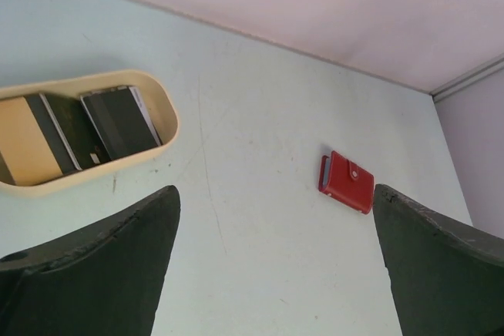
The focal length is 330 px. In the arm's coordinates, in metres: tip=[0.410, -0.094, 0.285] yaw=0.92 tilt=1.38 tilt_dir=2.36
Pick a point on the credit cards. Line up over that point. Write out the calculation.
Credit cards: pixel (66, 131)
Going straight down, the gripper lands at: (137, 264)
Gap right in the picture ≈ -0.098 m
Gap up in the picture ≈ 0.115 m
Picture right, in the arm's axes = (cos(yaw), sin(yaw)) = (cos(0.92), sin(0.92)) = (0.606, 0.796)
Picture up, in the arm's axes = (-sin(yaw), cos(yaw)) = (-0.796, 0.606)
Move = gap right × picture right + gap up × picture up = -0.098 × (0.606, 0.796) + 0.115 × (-0.796, 0.606) = (-0.151, -0.008) m
Goal = tip + move = (0.410, -0.094) + (-0.151, -0.008) = (0.259, -0.102) m
Distance to move = √((-0.151)² + (-0.008)²) = 0.151 m
Lined up already (within 0.02 m)? 0.151 ≥ 0.02, so no
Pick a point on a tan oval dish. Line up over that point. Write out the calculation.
Tan oval dish: pixel (170, 124)
Going straight down, the gripper lands at: (137, 264)
Gap right in the picture ≈ 0.001 m
Gap up in the picture ≈ 0.155 m
Picture right, in the arm's axes = (cos(yaw), sin(yaw)) = (cos(0.92), sin(0.92)) = (0.606, 0.796)
Picture up, in the arm's axes = (-sin(yaw), cos(yaw)) = (-0.796, 0.606)
Move = gap right × picture right + gap up × picture up = 0.001 × (0.606, 0.796) + 0.155 × (-0.796, 0.606) = (-0.123, 0.095) m
Goal = tip + move = (0.410, -0.094) + (-0.123, 0.095) = (0.287, 0.001) m
Distance to move = √((-0.123)² + 0.095²) = 0.155 m
Lined up already (within 0.02 m)? 0.155 ≥ 0.02, so no
